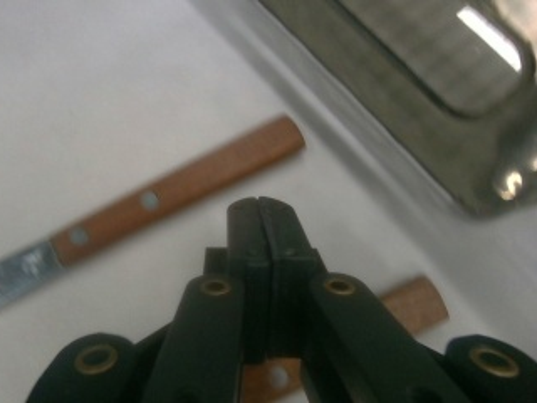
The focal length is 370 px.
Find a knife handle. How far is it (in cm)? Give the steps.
Position in the image: (272, 141)
Opposite edges: (55, 251), (296, 130)
Apparent size = sqrt((296 - 55)^2 + (251 - 130)^2) = 270 px
True size ≈ 9.7 cm
Distance from the camera = focal length * true size / apparent size = 370 * 9.7 / 270 = 13.3 cm
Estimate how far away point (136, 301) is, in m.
0.130
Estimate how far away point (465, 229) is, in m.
0.137
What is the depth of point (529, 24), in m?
0.161
